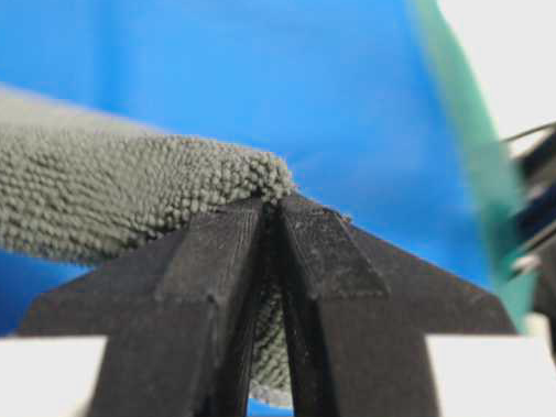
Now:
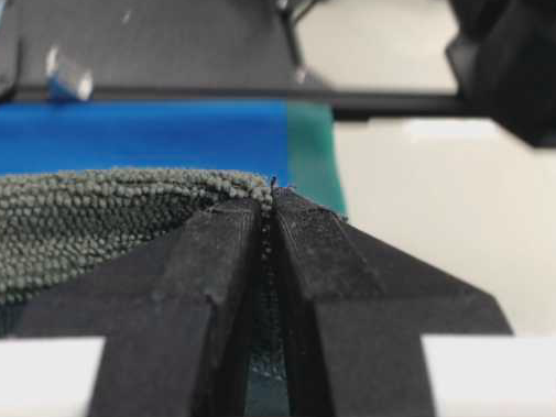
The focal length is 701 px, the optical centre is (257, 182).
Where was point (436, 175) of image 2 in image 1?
out of view
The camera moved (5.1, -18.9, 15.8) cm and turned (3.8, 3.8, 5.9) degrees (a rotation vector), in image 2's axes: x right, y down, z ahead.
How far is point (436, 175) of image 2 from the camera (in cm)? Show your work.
Same point in image 1: out of view, so can't triangulate
Depth by eye: about 49.2 cm
